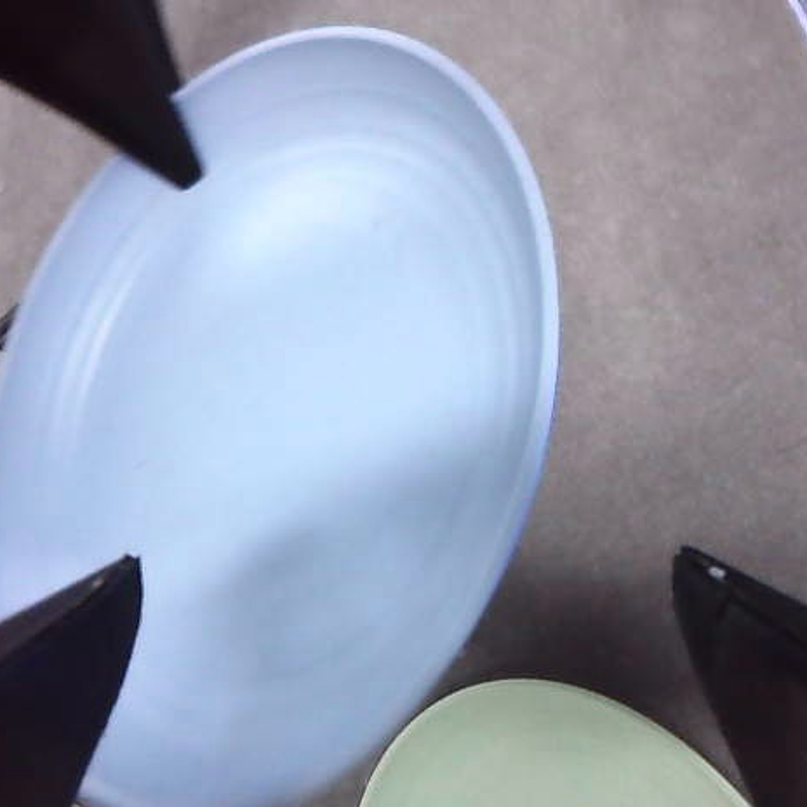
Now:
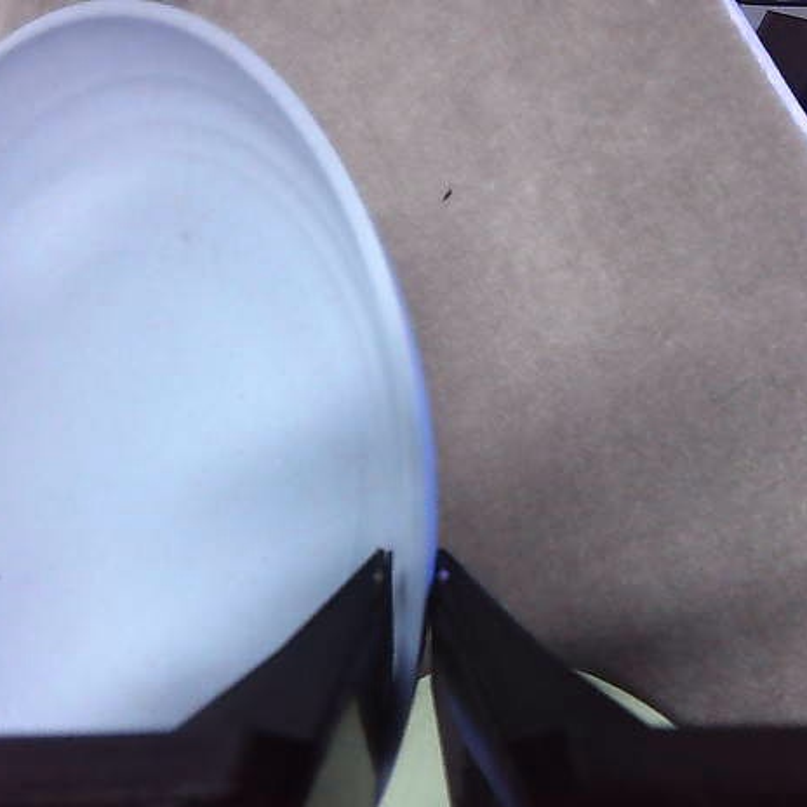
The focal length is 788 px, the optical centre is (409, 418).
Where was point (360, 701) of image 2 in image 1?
on the gripper
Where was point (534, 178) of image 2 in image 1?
[617, 216]
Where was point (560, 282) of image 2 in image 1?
[633, 319]
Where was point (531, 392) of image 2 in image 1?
[591, 423]
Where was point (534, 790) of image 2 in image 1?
on the gripper
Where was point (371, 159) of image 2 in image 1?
hidden
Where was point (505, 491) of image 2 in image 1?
[553, 518]
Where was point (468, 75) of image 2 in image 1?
[561, 112]
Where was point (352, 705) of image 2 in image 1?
on the gripper
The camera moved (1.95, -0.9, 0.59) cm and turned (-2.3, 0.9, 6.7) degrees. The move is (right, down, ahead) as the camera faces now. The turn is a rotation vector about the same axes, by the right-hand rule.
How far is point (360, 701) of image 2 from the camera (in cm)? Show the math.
In image 1: it moves with the camera, so can't triangulate
Estimated depth ≈ 10.2 cm
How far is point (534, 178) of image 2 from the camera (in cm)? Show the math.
In image 1: (617, 216)
Lens distortion: small
Corrected for the turn = (617, 216) rotated by (2.3, -0.9, -6.7) degrees = (579, 160)
Disparity in x = 579 - 534 = 45 px
Pixels from centre = 579 - 409 = 170 px
Depth = (focal length · move right - pixels from centre · move ahead) / disparity = (788 · 1.95 - 170 · 0.59) / 45 = (1536.6 - 100.3) / 45 = 1436.3 / 45 = 31.9 cm
